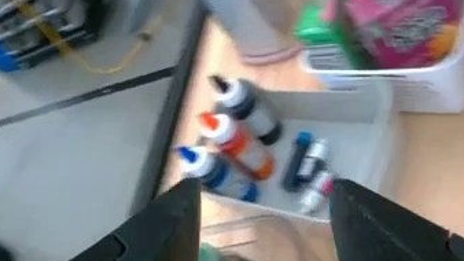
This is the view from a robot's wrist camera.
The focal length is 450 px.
How far does the camera sit from the white bin at (435,88)?
Answer:
Around 15.0 inches
The distance from the gripper fingertips to the orange-capped bottle is what?
Answer:
Around 13.5 inches
left or right for the white bin at (435,88)
Answer:
Right
